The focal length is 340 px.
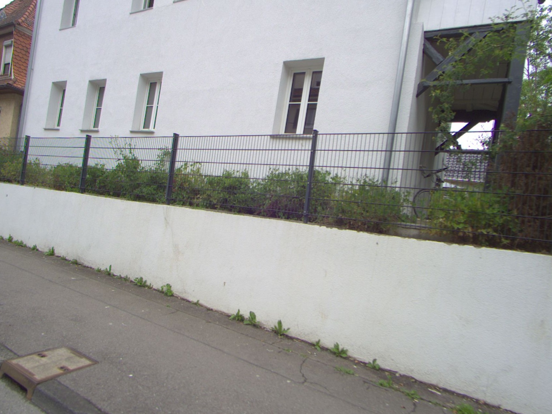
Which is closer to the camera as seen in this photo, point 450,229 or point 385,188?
point 450,229

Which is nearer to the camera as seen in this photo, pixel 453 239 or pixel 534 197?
pixel 534 197

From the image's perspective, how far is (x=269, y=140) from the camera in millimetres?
6152

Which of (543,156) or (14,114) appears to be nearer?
(543,156)

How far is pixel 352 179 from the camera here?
531cm

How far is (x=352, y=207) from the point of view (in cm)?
432

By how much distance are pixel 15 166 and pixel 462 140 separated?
9.71 metres

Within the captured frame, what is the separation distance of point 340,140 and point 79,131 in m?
7.24

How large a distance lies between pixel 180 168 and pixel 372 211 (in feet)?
13.0

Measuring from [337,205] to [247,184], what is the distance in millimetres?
1909

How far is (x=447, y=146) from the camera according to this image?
382 cm

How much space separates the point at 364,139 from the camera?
5.33m

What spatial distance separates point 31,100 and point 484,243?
1236 centimetres

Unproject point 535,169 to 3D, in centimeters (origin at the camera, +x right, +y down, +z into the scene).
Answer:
(259, -36, 353)

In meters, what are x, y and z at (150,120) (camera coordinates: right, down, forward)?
(-3.14, -2.07, 8.41)

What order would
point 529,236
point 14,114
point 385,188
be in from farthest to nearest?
point 14,114 → point 385,188 → point 529,236

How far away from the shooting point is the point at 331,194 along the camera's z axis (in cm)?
522

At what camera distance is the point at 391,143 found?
459 centimetres

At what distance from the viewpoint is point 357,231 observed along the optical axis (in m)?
3.97

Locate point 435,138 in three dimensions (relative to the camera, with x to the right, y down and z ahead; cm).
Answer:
(178, -74, 391)

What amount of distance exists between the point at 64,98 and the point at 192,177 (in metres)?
5.68

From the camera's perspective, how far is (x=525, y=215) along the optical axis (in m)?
3.45

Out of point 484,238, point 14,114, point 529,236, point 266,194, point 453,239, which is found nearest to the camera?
point 529,236
